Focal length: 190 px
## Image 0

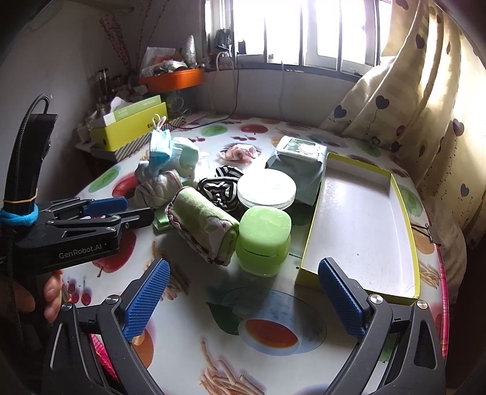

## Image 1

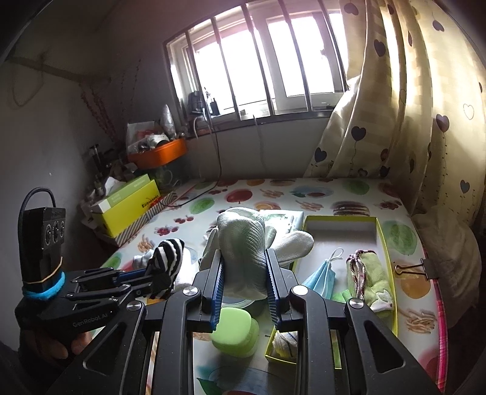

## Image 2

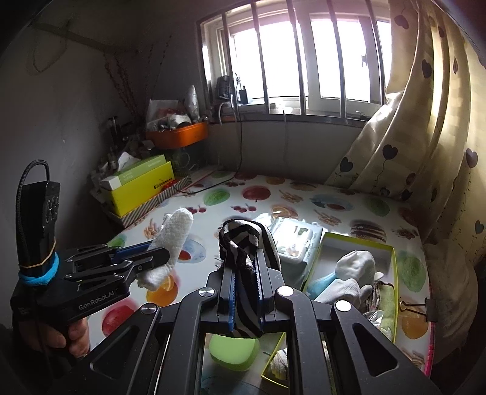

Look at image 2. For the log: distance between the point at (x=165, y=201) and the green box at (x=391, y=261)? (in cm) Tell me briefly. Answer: Around 64.2 cm.
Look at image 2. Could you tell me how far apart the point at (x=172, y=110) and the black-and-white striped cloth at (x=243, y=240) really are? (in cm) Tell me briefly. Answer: It's about 81.8 cm.
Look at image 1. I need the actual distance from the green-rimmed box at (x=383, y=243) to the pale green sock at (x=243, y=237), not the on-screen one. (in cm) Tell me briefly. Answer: Estimated: 27.8 cm.
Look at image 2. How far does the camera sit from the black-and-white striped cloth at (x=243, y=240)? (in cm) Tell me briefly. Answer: It's roughly 11.2 cm from the lens.
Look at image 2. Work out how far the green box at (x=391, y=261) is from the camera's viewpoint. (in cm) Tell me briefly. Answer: About 25.0 cm.
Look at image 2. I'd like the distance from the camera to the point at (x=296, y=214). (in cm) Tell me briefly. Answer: Approximately 46.0 cm.
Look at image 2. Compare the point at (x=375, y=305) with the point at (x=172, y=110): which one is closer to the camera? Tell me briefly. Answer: The point at (x=375, y=305) sits closer.
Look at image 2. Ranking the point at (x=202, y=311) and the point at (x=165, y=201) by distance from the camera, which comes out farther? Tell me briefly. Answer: It's the point at (x=165, y=201).
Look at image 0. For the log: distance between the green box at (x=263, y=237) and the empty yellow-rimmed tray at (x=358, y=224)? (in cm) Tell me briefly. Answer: Close to 17.3 cm.
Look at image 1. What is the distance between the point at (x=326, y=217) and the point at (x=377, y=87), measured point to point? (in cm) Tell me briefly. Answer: I'd say 38.3 cm.
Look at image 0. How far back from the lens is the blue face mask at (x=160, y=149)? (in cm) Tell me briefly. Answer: That's 23.9 cm.
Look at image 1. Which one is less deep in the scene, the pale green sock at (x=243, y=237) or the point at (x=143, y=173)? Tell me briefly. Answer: The closer one is the pale green sock at (x=243, y=237).
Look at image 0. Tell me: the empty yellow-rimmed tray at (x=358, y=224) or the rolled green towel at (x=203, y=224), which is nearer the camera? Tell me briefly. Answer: The rolled green towel is the nearer one.
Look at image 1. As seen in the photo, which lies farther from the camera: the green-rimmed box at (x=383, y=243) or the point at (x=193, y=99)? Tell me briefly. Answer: My answer is the point at (x=193, y=99).
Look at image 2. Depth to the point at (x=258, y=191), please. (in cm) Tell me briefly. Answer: Around 58.5 cm.
